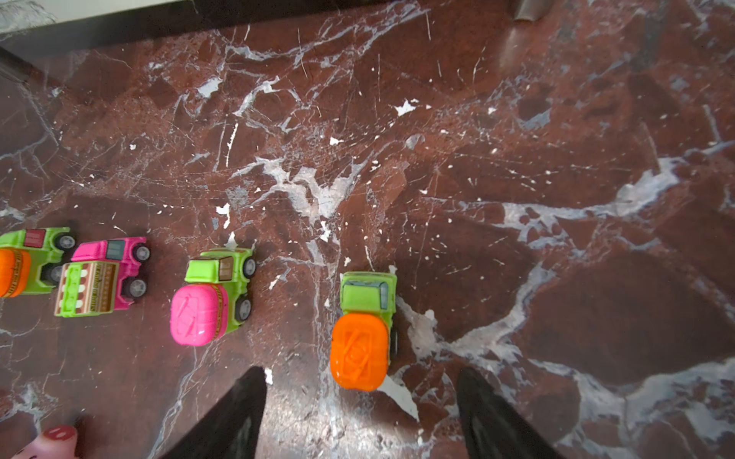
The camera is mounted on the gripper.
Looking down the gripper's axis, the fingertips are behind the orange-and-green car at pixel <360, 341> by 1.8 centimetres.
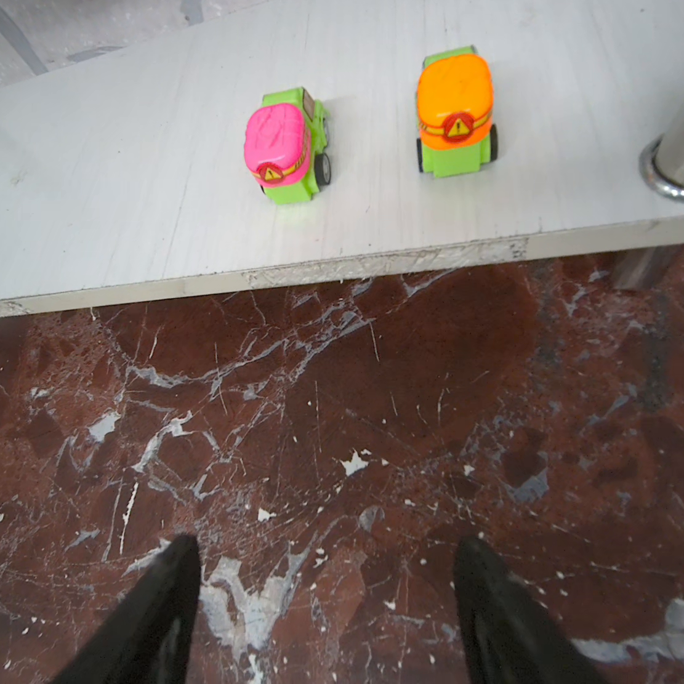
Looking down the gripper's axis, the fingertips are behind the orange-topped car at pixel <454, 116> by 9.2 centimetres.
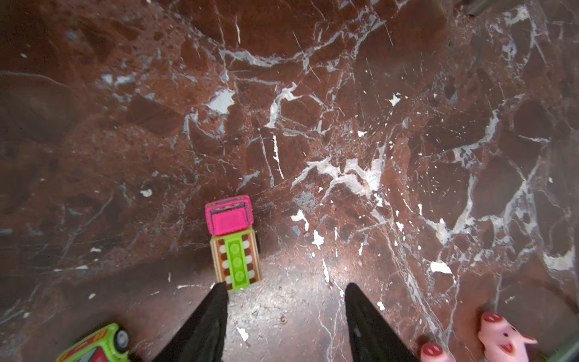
Looking down the gripper's axis, the fingertips are behind the pink-and-green truck at pixel <233, 242> by 2.9 centimetres.
